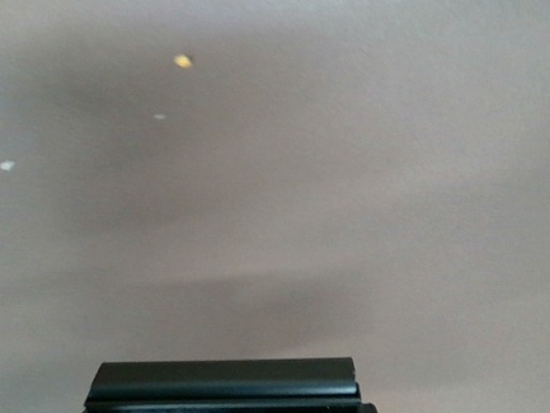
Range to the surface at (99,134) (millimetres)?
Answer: 187 millimetres
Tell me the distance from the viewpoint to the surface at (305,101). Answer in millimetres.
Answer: 187 millimetres
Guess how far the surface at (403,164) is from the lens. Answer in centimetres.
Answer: 19.7 centimetres
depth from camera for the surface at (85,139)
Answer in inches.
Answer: 7.4 inches
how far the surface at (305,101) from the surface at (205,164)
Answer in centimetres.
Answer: 4.5 centimetres
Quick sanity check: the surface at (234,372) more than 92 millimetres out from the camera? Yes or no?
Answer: yes
